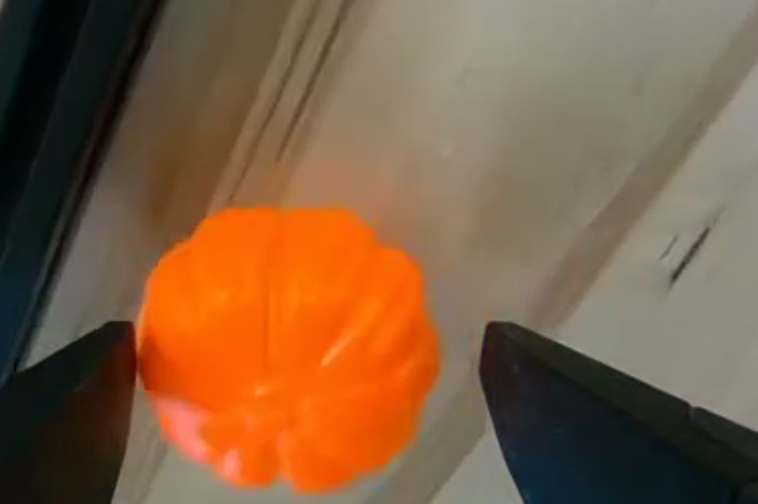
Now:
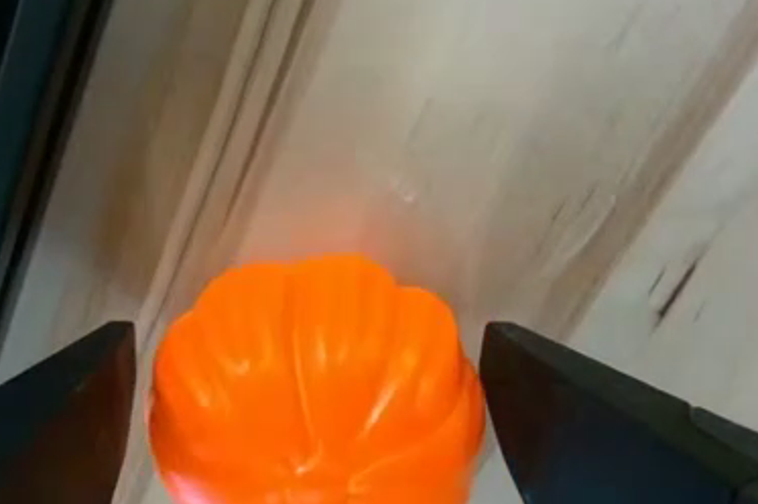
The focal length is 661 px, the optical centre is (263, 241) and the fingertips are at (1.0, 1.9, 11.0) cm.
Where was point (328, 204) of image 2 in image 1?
[366, 158]
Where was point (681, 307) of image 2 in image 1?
[693, 271]
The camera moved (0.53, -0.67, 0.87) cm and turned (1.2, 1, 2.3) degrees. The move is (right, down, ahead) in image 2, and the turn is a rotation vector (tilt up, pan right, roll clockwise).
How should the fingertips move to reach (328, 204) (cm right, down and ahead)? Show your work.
Same point in image 1: (366, 158)
Lens distortion: small
With the camera's turn undone = (366, 158) rotated by (-1.2, -1, -2.3) degrees = (351, 168)
Parallax in y = 168 - 204 = -36 px
Pixels from centre = 168 - 241 = -73 px
Depth = (focal length * move down - pixels from centre * move ahead) / parallax = (661 * (-0.67) - (-73) * 0.87) / (-36) = (-442.87 - (-63.51)) / (-36) = -379.36 / (-36) = 10.5 cm
Right of the camera = (x - centre x) * depth / focal length = (328 - 263) * 10.5 / 661 = 1.0 cm
Down from the camera = (y - centre y) * depth / focal length = (204 - 241) * 10.5 / 661 = -0.6 cm
From the fingertips = (right, down, depth) - fingertips = (1.0, -0.6, 10.5) - (1.0, 1.9, 11.0) = (0.0, -2.5, -0.5) cm
Would the fingertips close on that exact spot? no
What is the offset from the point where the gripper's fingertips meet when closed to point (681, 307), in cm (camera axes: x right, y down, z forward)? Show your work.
Same point in image 1: (693, 271)
Lens distortion: small
With the camera's turn undone = (693, 271) rotated by (-1.2, -1, -2.3) degrees = (678, 268)
Parallax in y = 268 - 307 = -39 px
Pixels from centre = 268 - 241 = 27 px
Depth = (focal length * move down - pixels from centre * move ahead) / parallax = (661 * (-0.67) - 27 * 0.87) / (-39) = (-442.87 - 23.49) / (-39) = -466.36 / (-39) = 12.0 cm
Right of the camera = (x - centre x) * depth / focal length = (681 - 263) * 12.0 / 661 = 7.6 cm
Down from the camera = (y - centre y) * depth / focal length = (307 - 241) * 12.0 / 661 = 1.2 cm
From the fingertips = (right, down, depth) - fingertips = (7.6, 1.2, 12.0) - (1.0, 1.9, 11.0) = (6.6, -0.7, 1.0) cm
Would the fingertips close on that exact spot? no
